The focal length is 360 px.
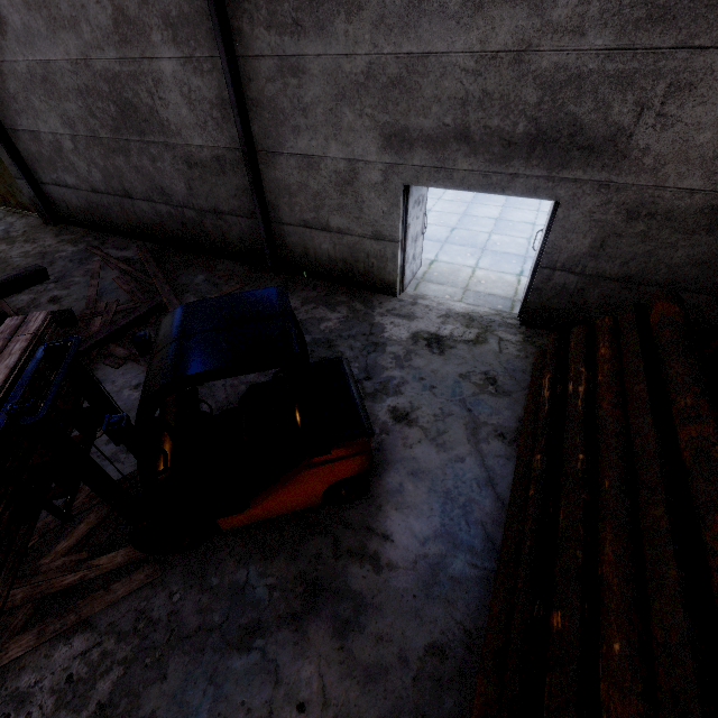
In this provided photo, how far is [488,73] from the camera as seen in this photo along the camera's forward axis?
4566 mm

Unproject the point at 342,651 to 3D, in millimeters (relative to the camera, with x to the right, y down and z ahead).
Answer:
(-148, 2658, 3266)

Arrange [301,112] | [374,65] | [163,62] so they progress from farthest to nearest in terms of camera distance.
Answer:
[163,62] > [301,112] > [374,65]

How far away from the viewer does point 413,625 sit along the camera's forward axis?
338cm

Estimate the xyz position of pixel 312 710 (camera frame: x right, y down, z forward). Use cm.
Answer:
(-39, 293, 299)

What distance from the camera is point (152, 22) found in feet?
19.6

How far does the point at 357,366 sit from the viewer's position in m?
5.97

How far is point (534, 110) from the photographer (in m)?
4.60

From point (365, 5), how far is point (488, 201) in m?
7.82

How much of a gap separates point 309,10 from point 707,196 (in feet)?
18.8

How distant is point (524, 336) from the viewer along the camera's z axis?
20.9 feet

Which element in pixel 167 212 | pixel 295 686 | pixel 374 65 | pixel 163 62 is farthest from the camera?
pixel 167 212

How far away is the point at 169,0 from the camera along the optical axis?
5629 mm

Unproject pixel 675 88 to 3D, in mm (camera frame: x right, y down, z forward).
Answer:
(3507, -2998, 3973)

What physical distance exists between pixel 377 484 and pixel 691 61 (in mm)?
5779

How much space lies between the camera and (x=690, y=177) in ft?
14.4

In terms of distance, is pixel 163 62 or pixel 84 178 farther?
pixel 84 178

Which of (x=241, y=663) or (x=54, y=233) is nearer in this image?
(x=241, y=663)

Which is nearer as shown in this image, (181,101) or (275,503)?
(275,503)

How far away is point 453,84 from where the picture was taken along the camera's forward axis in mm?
4785

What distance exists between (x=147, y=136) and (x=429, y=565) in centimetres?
933

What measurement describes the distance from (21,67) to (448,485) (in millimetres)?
11982

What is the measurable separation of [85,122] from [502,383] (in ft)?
33.9
